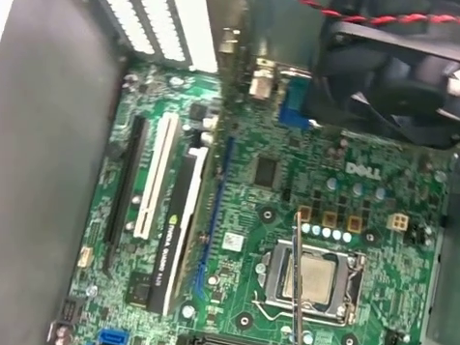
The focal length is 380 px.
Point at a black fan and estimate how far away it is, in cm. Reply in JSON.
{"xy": [421, 76], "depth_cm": 16.6}
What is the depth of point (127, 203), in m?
0.257
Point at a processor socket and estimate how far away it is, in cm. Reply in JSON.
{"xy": [330, 273], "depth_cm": 26.4}
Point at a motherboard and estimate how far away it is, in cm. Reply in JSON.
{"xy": [202, 292], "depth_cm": 26.2}
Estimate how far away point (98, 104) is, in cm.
24.7
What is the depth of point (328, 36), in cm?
14.2
